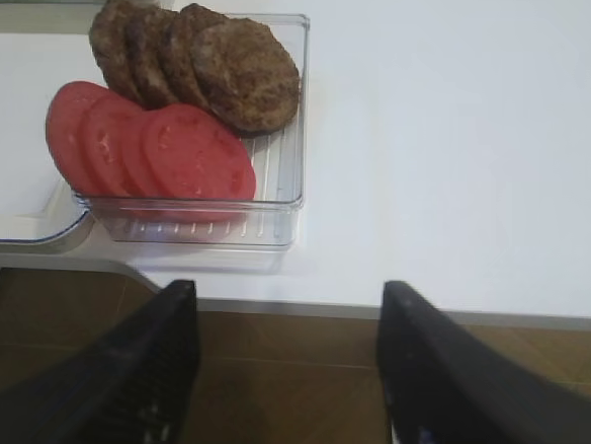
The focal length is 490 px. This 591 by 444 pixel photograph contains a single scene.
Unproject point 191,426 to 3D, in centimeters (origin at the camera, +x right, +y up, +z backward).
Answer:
(-22.2, -43.7, -106.9)

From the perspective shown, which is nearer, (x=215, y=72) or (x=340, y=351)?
(x=215, y=72)

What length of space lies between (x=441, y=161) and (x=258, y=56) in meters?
0.156

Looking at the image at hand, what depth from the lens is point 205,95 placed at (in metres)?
0.336

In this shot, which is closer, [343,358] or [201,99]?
[201,99]

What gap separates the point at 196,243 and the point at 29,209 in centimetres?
11.7

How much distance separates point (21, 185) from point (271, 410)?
87.1 cm

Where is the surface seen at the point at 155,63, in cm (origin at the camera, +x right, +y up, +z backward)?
(-9.5, 10.7, -33.3)

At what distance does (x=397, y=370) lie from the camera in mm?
105

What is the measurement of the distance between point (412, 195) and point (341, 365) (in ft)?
2.858

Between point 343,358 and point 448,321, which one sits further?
point 343,358

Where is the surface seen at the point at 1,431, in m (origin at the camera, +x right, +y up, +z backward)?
(-0.033, -0.023, -0.056)

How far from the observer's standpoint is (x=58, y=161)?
271 mm

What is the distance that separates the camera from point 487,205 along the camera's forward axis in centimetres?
34.0

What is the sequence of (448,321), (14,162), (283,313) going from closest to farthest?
1. (448,321)
2. (283,313)
3. (14,162)

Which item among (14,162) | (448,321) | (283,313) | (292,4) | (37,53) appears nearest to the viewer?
(448,321)

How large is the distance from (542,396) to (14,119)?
1.368 ft

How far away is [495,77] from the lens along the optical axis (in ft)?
1.375

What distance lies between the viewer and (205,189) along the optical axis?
30.7 centimetres

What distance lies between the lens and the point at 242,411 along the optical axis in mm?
1086

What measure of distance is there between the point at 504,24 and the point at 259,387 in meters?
0.898

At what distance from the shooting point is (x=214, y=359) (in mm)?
1152

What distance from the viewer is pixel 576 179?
35.3cm
